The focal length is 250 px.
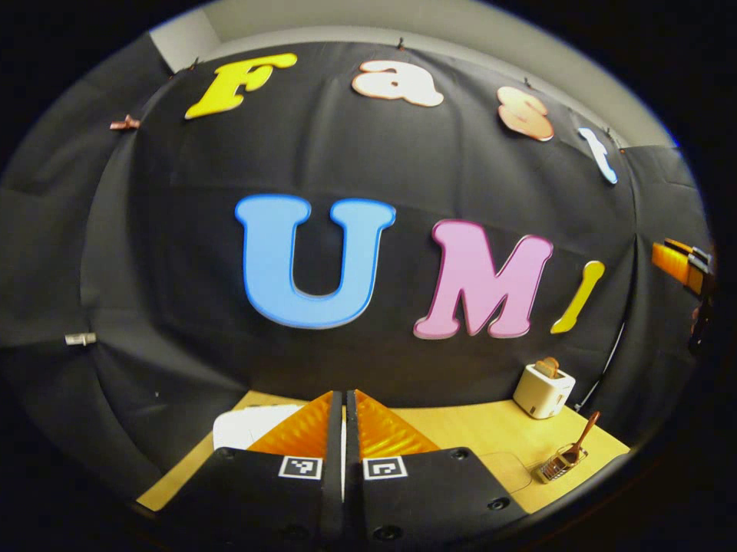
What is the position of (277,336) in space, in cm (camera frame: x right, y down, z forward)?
(-20.8, 15.9, 52.4)

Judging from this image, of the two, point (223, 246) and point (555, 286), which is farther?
point (555, 286)

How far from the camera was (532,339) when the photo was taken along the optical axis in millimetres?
598

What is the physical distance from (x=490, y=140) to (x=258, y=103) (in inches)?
22.50

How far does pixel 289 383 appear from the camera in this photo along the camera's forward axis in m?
0.572

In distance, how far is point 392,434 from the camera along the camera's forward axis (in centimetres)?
8.2

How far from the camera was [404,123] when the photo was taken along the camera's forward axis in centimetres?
44.7

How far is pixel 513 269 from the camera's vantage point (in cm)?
52.2

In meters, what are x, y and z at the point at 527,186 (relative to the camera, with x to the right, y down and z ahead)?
(0.409, -0.255, 0.491)

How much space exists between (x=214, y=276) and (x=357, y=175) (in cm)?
39.9

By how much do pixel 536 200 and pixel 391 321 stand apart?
20.21 inches

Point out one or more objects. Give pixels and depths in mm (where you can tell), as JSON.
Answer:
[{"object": "toaster", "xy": [543, 389]}, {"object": "wooden table", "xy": [468, 433], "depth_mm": 513}, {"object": "white rice cooker", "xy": [242, 425]}, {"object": "chopstick holder", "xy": [559, 466]}, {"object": "wooden spoon", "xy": [582, 435]}]

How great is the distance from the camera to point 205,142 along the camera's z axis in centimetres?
40.2

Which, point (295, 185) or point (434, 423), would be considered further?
point (434, 423)

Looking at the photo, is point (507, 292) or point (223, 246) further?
point (507, 292)

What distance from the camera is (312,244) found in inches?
18.83

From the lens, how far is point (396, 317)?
0.534 meters

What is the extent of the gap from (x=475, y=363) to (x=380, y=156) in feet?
2.073
